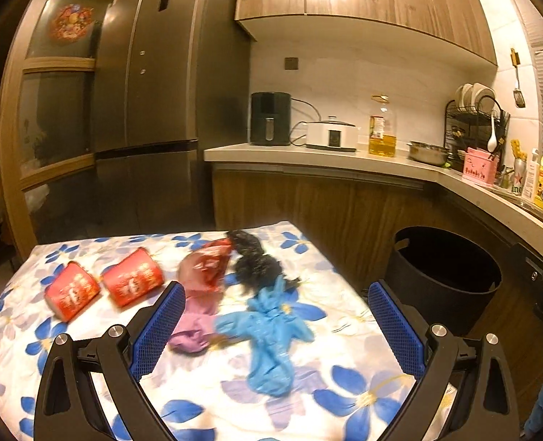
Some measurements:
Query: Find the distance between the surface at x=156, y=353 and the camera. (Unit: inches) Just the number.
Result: 2.8
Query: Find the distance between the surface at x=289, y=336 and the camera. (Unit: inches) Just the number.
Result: 9.3
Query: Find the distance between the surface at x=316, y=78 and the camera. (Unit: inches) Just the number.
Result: 45.6
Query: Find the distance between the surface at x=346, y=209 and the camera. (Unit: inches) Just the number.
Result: 34.2
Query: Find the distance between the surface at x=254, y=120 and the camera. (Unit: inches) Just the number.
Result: 43.3
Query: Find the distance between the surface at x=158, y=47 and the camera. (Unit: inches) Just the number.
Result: 25.0
